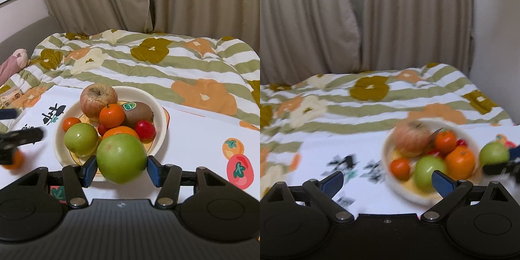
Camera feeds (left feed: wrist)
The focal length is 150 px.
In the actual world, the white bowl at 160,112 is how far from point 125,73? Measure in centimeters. They're about 55.3 centimeters apart.
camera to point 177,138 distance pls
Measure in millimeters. 249 millimeters or so.
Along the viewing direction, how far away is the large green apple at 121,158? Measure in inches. Roughly 4.7 inches.
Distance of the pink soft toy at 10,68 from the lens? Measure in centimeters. It's 76.5 centimeters away.
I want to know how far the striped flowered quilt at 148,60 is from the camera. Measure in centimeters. I'd say 75.8 centimeters.
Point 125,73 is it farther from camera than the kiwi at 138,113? yes
